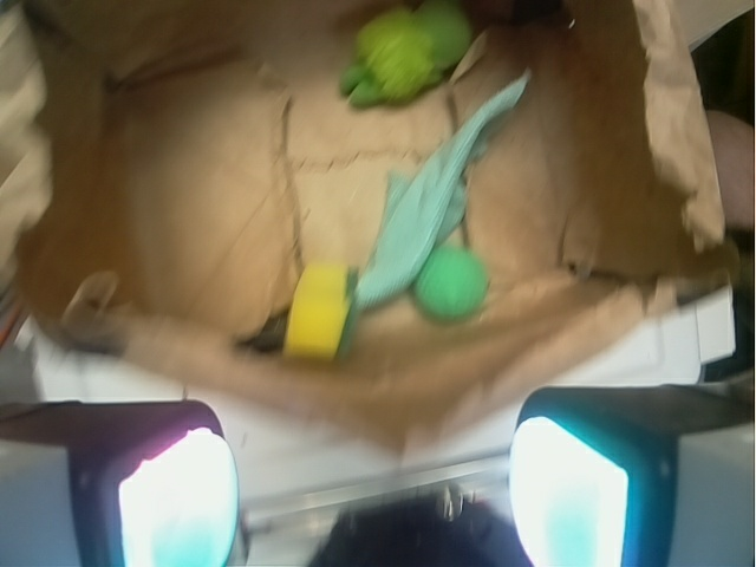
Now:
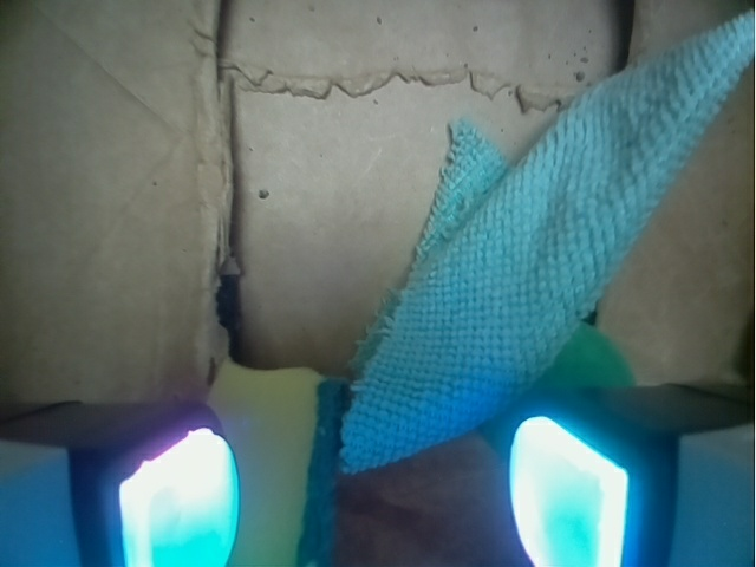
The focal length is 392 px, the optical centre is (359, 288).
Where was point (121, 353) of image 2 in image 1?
[247, 292]
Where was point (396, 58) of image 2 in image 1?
[358, 147]
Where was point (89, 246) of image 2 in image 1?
[229, 243]
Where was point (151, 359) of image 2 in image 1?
[263, 292]
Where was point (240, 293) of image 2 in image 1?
[302, 256]
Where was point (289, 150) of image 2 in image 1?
[317, 191]
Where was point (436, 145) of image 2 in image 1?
[381, 181]
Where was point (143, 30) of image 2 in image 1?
[247, 146]
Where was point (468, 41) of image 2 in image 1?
[389, 135]
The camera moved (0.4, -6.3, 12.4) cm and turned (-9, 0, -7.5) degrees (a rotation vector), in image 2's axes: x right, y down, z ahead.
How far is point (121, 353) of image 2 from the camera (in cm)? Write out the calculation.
Match in image 1: (247, 292)
Lens distortion: too large to triangulate
Depth ≈ 11.0 cm
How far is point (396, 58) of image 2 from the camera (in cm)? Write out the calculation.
Match in image 1: (358, 147)
Lens distortion: small
Without the rotation = (358, 147) rotated by (9, 0, 7.5) degrees = (382, 74)
Shift in y = 74 - 58 = 16 px
Pixels from centre = 74 - 288 = -214 px
Depth = (focal length × move down - pixels from centre × move ahead) / shift = (392 × (-6.3) - (-214) × 12.4) / 16 = (-2469.6 - (-2653.6)) / 16 = 184 / 16 = 11.5 cm
